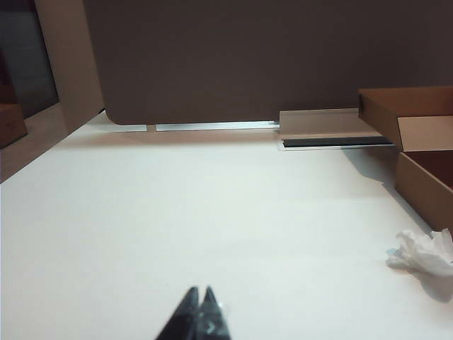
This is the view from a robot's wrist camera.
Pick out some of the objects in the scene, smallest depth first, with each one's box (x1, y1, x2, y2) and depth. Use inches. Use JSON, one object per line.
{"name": "crumpled white tissue", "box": [386, 229, 453, 277], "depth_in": 12.7}
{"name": "brown cardboard box", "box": [359, 86, 453, 233], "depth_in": 24.3}
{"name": "brown cardboard box", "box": [0, 103, 27, 148], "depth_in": 83.3}

